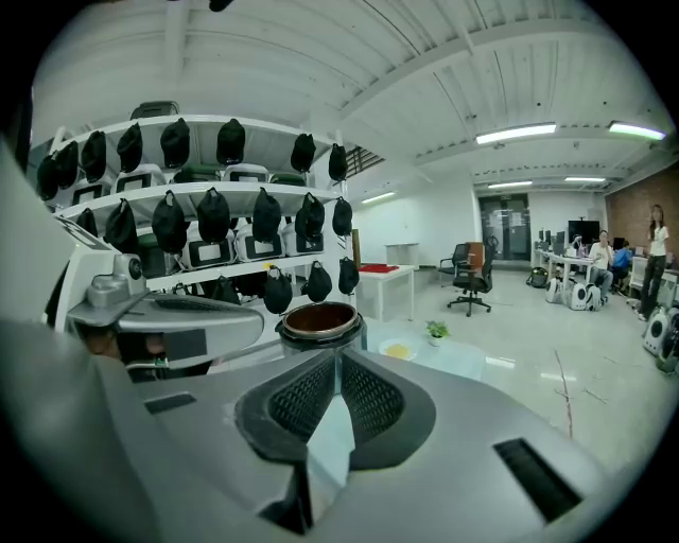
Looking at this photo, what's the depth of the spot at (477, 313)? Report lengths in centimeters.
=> Roughly 186.9 centimeters from the viewpoint.
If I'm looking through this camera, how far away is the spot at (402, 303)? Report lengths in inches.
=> It's about 106.0 inches away.
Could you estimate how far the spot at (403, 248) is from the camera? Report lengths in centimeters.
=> 435.5 centimeters.
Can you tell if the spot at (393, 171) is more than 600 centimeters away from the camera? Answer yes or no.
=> No.
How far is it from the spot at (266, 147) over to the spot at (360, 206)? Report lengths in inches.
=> 193.0 inches or so.
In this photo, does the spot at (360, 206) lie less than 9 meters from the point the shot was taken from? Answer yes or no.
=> Yes.
